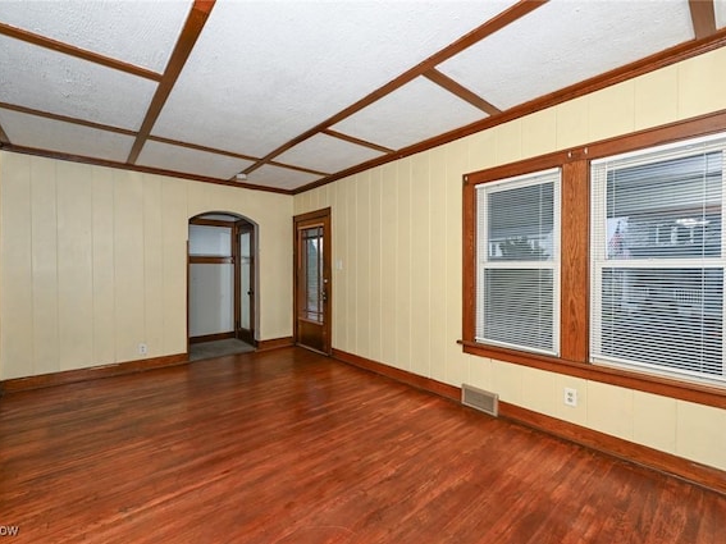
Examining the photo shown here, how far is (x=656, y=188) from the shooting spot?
7.89 ft

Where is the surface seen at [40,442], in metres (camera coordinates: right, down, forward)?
(-2.51, 1.32, 2.68)

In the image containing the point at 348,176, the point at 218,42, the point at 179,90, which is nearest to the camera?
the point at 218,42

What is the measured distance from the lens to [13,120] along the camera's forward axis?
3.10 metres

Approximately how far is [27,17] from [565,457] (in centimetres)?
419

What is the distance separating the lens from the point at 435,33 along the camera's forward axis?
1.99 meters

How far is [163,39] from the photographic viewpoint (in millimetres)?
1986

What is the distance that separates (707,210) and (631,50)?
109 centimetres

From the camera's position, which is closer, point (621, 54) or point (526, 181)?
point (621, 54)

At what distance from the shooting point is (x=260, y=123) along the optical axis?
10.4 feet

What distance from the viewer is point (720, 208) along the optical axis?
85.0 inches

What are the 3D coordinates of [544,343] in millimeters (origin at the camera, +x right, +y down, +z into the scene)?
(1517, 600, 2964)

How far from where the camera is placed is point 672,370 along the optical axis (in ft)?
7.68

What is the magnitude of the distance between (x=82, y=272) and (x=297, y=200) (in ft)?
10.4

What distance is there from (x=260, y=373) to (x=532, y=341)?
320 cm

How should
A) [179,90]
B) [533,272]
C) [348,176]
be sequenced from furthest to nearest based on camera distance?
[348,176] → [533,272] → [179,90]

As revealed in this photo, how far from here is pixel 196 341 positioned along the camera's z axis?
625 centimetres

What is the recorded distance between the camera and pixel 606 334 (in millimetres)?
2645

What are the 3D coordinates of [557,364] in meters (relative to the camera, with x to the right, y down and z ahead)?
(1.55, 0.74, 2.83)

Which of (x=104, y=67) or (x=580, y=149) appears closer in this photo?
(x=104, y=67)

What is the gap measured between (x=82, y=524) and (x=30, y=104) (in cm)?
308

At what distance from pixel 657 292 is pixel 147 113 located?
4.14 m
